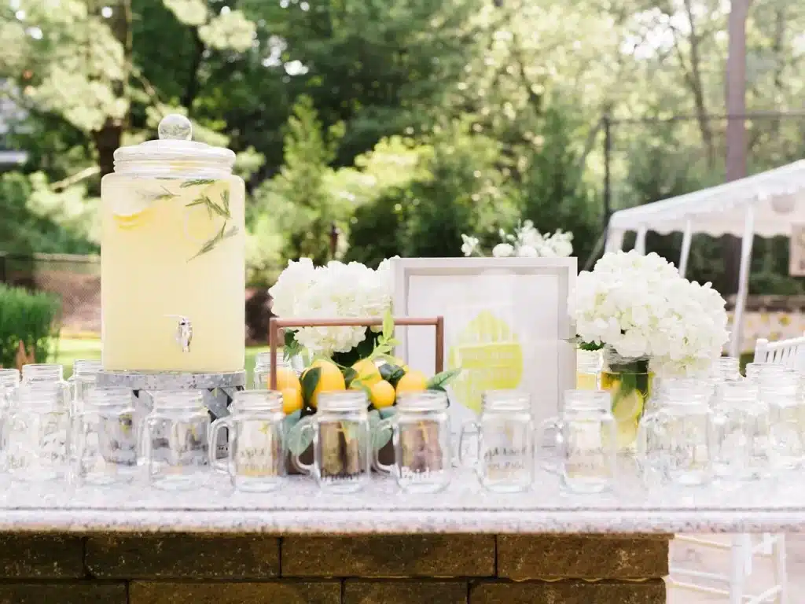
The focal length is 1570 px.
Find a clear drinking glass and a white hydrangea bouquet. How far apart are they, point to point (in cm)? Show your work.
Clear drinking glass: at (680, 435), depth ~ 206.4 cm
White hydrangea bouquet: at (645, 327), depth ~ 219.9 cm
Difference across the image ~ 14.2 cm
Depth difference = 219.9 - 206.4 = 13.5 cm
Total distance = sqrt(difference across the image**2 + depth difference**2) = sqrt(14.2**2 + 13.5**2) = 19.6 cm
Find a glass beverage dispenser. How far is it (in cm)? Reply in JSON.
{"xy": [173, 258], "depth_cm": 225.7}
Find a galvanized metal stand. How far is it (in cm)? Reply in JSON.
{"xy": [178, 381], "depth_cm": 219.9}
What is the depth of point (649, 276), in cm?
226.1
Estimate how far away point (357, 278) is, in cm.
231.5
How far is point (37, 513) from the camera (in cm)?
191.4
